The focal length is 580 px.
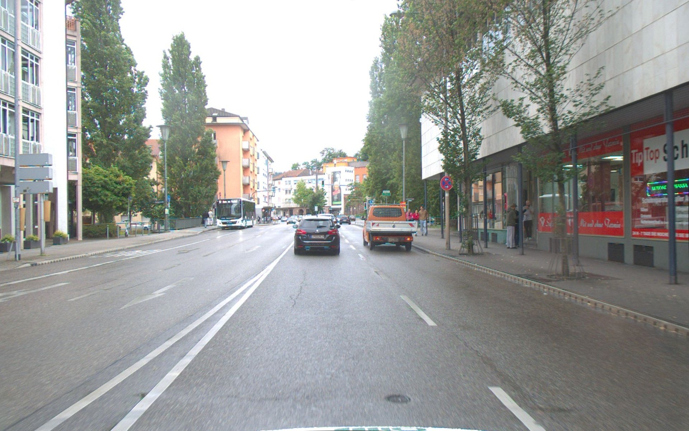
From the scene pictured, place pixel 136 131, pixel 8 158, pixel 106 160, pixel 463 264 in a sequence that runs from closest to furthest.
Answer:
pixel 463 264 → pixel 8 158 → pixel 106 160 → pixel 136 131

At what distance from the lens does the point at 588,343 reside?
717cm

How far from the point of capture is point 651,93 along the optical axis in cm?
1218

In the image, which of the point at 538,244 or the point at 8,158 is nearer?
the point at 538,244

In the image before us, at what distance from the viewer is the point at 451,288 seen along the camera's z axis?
41.2 ft

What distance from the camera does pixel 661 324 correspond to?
26.9 feet

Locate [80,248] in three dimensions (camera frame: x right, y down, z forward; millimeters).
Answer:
(-14517, 1865, 31182)

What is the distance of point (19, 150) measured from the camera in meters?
27.9

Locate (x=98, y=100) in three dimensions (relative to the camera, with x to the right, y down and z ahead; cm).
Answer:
(-2309, -976, 5316)

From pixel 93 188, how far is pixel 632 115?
34466 millimetres

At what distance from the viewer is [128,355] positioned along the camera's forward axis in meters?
6.58

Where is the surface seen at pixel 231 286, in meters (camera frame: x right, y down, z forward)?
(-2.63, 1.56, 12.86)

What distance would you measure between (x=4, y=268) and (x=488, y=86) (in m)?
18.4

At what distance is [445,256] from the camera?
21332 mm

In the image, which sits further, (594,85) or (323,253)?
(323,253)

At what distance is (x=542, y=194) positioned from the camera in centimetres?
2340

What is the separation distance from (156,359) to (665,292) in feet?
29.3

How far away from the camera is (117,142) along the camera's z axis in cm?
5579

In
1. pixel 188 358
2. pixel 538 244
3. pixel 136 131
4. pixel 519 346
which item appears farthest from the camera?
pixel 136 131

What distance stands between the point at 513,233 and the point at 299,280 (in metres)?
12.8

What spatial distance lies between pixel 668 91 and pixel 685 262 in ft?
14.4

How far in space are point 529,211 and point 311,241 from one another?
9.79 metres

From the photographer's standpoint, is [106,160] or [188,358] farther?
[106,160]
